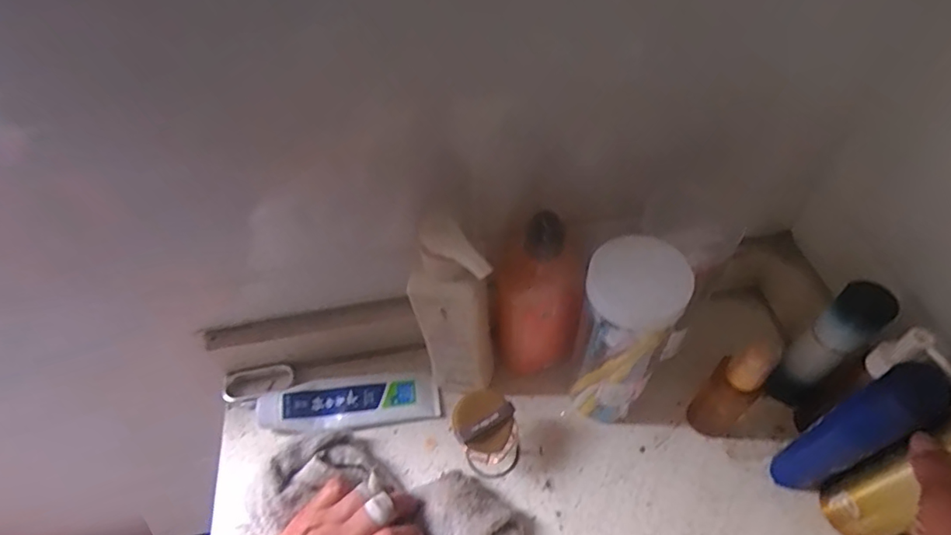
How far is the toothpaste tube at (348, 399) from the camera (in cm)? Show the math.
Opposite edges: (256, 411), (439, 395)
Actual size: about 17.8 cm
Size in the image = sqrt((439 - 256)^2 + (411 - 395)^2) = 184 px
Focal length: about 530 px
Distance = focal length * actual size / size in the image = 530 * 17.8 / 184 = 51.3 cm
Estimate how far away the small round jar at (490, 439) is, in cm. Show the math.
Opposite edges: (486, 389), (486, 479)
Actual size: about 8.0 cm
Size in the image = 479 - 389 = 90 px
Distance = focal length * actual size / size in the image = 530 * 8.0 / 90 = 47.1 cm
